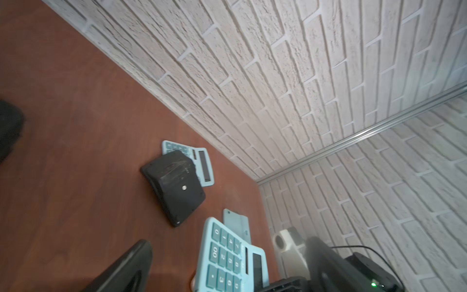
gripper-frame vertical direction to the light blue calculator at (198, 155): Down.
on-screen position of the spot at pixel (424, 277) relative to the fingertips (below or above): Below.
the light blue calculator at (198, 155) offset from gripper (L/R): Left 10 cm.
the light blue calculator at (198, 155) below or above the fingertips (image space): Above.
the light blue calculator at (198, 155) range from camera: 50 cm.
